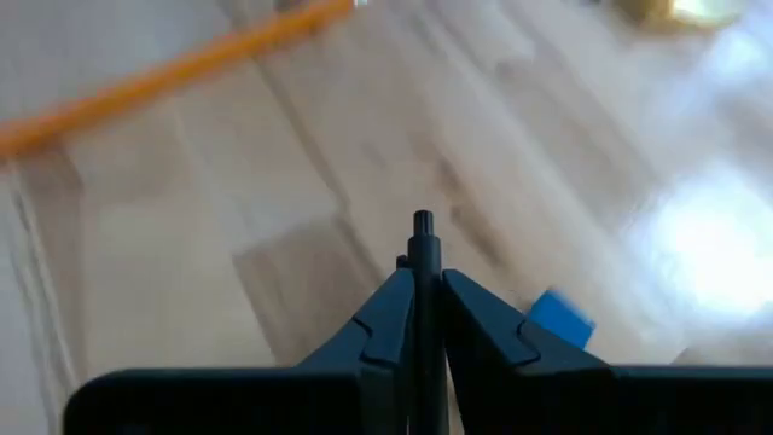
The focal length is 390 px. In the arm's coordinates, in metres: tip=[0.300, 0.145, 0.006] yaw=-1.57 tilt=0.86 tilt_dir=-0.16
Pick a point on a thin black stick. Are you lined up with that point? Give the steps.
Thin black stick: at (423, 230)
Going straight down, the gripper lands at: (416, 303)
Offset right in the image: about -0.002 m
Offset up in the image: about 0.017 m
Image right, in the arm's axes = (cos(yaw), sin(yaw)) = (cos(-1.57), sin(-1.57)) = (0.001, -1.000)
Image up, in the arm's axes = (-sin(yaw), cos(yaw)) = (1.000, 0.001)
Move = offset right * image right + offset up * image up = -0.002 * (0.001, -1.000) + 0.017 * (1.000, 0.001) = (0.017, 0.002) m
Target = tip + move = (0.300, 0.145) + (0.017, 0.002) = (0.317, 0.147) m
Distance to move = sqrt(0.017^2 + 0.002^2) = 0.017 m
Lined up (within 0.02 m)? 0.017 < 0.02, so yes
